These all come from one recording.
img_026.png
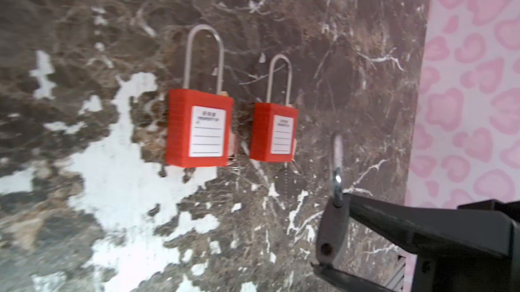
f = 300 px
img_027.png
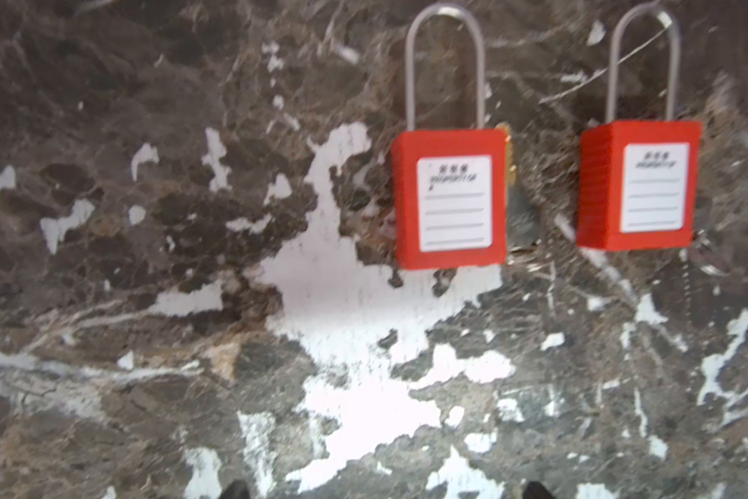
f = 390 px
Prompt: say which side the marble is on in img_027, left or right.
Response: Left.

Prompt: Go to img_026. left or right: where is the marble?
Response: Left.

